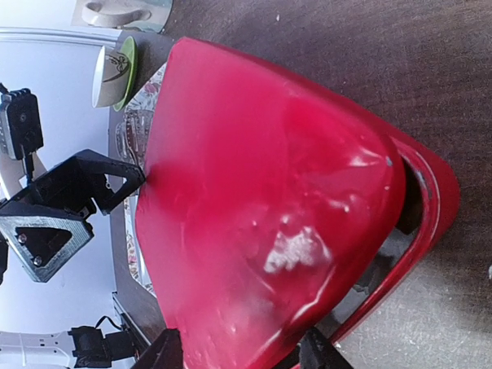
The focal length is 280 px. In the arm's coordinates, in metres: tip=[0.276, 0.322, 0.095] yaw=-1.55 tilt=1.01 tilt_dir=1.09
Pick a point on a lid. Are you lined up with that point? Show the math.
Lid: at (256, 204)
Spot straight below the gripper: (255, 336)
Gap right in the image: about -0.001 m
Gap up in the image: about 0.050 m
Image right, in the arm's axes = (cos(yaw), sin(yaw)) = (cos(-1.55), sin(-1.55)) = (0.021, -1.000)
Image up, in the arm's axes = (-sin(yaw), cos(yaw)) = (1.000, 0.021)
Move = gap right * image right + gap up * image up = -0.001 * (0.021, -1.000) + 0.050 * (1.000, 0.021) = (0.050, 0.002) m
New position = tip + move = (0.276, 0.322) + (0.050, 0.002) = (0.326, 0.324) m
Length of the move = sqrt(0.050^2 + 0.002^2) = 0.050 m
Lined up (within 0.02 m)? 0.050 >= 0.02, so no
